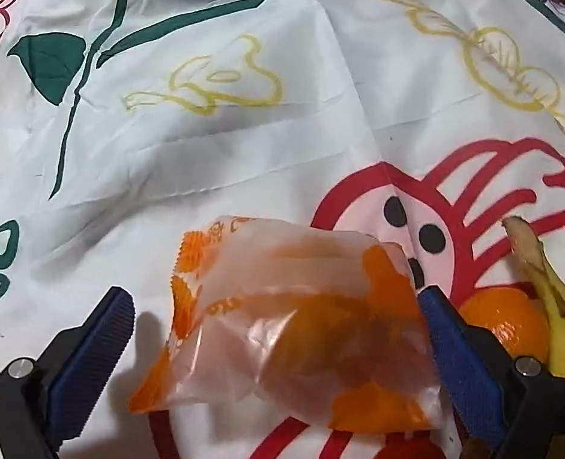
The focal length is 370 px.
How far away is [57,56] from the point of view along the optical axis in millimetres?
253

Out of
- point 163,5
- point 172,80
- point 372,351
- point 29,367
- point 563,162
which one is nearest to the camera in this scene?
point 29,367

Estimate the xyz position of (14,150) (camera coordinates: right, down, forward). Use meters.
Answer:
(-0.237, -0.063, 0.260)

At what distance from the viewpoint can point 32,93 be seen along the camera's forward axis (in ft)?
0.843

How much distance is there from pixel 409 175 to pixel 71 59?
280mm

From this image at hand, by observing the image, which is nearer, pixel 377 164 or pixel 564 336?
pixel 564 336

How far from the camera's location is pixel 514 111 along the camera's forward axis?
15.3cm

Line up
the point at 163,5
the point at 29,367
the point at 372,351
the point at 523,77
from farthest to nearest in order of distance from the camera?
1. the point at 523,77
2. the point at 163,5
3. the point at 372,351
4. the point at 29,367

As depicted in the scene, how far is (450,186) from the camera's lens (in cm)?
14.6

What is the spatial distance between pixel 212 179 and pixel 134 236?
0.040 m

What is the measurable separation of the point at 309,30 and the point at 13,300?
19.6cm

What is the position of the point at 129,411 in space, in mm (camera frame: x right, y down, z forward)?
(-49, 62, 104)

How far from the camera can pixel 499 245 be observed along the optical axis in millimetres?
132

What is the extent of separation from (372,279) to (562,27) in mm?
439

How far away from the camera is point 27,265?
0.447ft

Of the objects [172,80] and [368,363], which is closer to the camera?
[368,363]

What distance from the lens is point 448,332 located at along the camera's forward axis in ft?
0.297

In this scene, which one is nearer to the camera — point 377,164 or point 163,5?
point 377,164

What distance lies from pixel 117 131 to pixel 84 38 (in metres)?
0.164

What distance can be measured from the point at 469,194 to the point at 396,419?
3.82 inches

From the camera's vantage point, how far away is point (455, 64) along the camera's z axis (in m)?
0.166

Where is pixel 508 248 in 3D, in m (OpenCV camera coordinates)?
(0.092, 0.010, 0.131)

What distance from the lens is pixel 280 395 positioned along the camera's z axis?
89 millimetres
